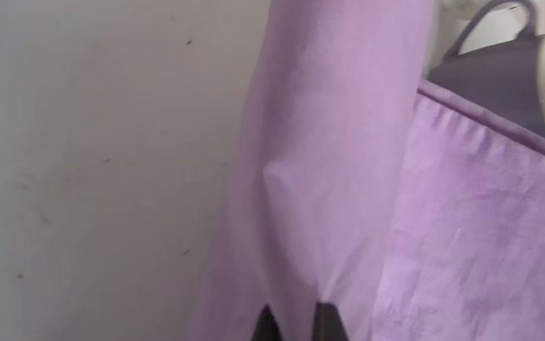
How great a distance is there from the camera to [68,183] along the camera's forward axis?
19.0 cm

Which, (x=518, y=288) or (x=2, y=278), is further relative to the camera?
(x=518, y=288)

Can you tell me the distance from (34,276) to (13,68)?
0.082 m

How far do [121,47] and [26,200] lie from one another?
0.249ft

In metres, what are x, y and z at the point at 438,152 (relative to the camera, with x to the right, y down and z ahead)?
(0.076, -0.008, 0.178)

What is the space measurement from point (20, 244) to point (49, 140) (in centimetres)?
4.1

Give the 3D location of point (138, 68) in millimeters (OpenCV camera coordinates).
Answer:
(-68, -50, 205)

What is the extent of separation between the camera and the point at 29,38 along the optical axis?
6.91 inches

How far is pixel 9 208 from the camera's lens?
178 mm

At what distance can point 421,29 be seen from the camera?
12.8 centimetres

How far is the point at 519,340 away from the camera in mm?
209

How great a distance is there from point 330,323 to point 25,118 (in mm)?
156

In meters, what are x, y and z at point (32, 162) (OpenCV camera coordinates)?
(-0.102, -0.005, 0.181)

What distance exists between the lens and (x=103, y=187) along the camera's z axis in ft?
0.654

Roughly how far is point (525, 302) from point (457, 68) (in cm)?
19.6

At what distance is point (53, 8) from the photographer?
0.180m

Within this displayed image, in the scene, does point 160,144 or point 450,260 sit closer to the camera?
point 450,260

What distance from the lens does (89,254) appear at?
19.8cm

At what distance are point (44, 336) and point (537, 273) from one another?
236 mm

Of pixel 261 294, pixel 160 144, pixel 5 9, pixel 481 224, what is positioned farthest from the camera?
pixel 160 144

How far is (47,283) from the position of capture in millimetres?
189

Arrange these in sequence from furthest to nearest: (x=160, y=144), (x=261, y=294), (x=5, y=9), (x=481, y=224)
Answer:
(x=160, y=144) → (x=481, y=224) → (x=5, y=9) → (x=261, y=294)
